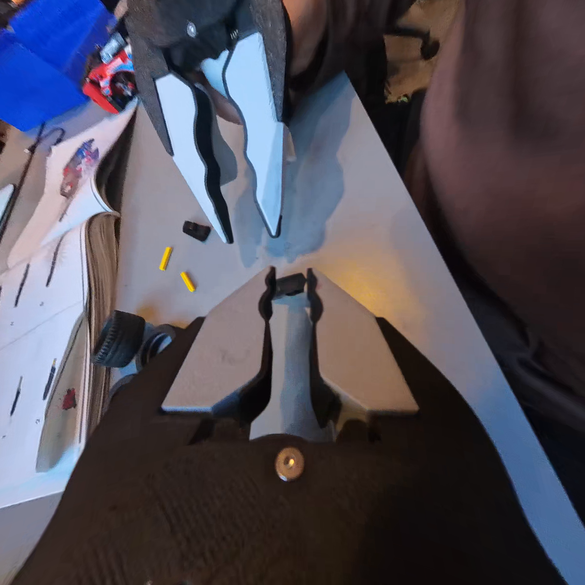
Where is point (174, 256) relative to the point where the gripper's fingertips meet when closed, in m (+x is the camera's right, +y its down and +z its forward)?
(-0.114, -0.020, 0.084)

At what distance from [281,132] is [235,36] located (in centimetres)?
5.5

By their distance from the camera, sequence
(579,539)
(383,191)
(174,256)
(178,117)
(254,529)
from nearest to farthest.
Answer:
(254,529), (579,539), (178,117), (383,191), (174,256)

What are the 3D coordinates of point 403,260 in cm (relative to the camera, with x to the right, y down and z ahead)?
(7.0, -2.0, 15.4)

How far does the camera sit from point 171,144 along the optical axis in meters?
0.16

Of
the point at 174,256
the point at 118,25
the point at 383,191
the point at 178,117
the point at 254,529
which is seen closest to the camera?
the point at 254,529

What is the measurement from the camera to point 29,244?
33.4 centimetres

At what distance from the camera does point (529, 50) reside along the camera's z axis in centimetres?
9.8

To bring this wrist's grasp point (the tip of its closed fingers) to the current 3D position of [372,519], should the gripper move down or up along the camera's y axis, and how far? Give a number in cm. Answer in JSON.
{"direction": "down", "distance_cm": 5.4}

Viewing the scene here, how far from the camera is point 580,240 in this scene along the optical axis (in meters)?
0.09

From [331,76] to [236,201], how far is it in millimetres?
146

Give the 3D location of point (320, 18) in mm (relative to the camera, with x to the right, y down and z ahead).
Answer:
(20, -191, 171)

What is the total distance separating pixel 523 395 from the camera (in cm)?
14.5

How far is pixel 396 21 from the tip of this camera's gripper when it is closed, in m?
0.26

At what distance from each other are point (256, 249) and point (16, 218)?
1.654 feet

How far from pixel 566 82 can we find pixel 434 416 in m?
0.13

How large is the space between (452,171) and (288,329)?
138mm

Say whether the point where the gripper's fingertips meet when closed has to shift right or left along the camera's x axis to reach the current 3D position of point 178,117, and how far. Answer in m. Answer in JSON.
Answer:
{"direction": "left", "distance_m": 0.070}

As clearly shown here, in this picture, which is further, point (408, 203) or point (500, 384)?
point (408, 203)

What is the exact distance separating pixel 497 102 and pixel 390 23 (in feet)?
0.60

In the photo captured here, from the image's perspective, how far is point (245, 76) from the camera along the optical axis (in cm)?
13.2

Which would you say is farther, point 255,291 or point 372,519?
point 255,291

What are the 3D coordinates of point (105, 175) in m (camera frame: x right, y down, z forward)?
(-0.232, -0.145, 0.305)

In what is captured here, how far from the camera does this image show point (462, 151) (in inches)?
5.34

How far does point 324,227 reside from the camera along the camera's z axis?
184 mm

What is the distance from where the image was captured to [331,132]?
0.698ft

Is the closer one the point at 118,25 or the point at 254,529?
the point at 254,529
